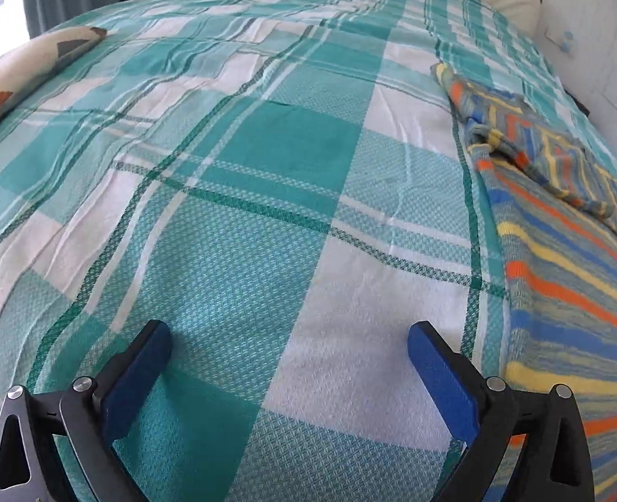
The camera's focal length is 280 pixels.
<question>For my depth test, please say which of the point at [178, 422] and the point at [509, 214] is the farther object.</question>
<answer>the point at [509, 214]</answer>
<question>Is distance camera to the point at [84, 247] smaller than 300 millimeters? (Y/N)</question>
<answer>Y</answer>
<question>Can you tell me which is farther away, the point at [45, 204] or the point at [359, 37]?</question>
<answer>the point at [359, 37]</answer>
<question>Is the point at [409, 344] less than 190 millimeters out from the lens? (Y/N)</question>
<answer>Y</answer>
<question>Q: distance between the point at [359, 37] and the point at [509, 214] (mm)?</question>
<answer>288 millimeters</answer>
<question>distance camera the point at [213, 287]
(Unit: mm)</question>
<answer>110 millimeters</answer>
